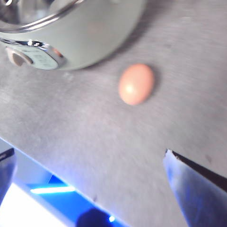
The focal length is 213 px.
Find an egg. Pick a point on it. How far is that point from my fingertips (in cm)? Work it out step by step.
Where the fingertips would meet: pixel (91, 154), depth ~ 13.4 cm
Egg: pixel (137, 83), depth ~ 28.9 cm
Forward = object depth - fingertip depth = 28.9 - 13.4 = 15.5 cm
Right of the fingertips ~ 6.2 cm
Down from the fingertips ~ -6.5 cm
Total distance = sqrt(forward**2 + right**2 + down**2) = sqrt(15.5**2 + 6.2**2 + (-6.5)**2) = 17.9 cm
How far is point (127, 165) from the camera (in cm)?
30.5
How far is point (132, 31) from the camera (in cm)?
34.4
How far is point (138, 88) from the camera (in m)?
0.289
